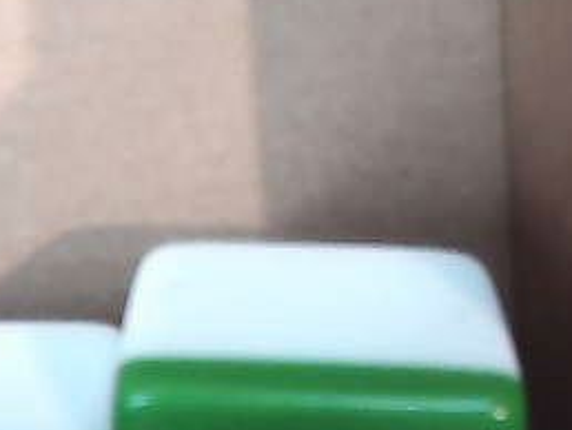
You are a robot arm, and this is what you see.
Of the point at column 47, row 417 and the point at column 526, row 191, the one nearer the lens is the point at column 47, row 417.
In camera coordinates, the point at column 402, row 357 has a depth of 8.4 centimetres.
The distance from the camera to the point at column 60, row 136 comes out to 11.0 centimetres.
From the point at column 526, row 191 to the point at column 27, row 45 it is 5.7 centimetres.
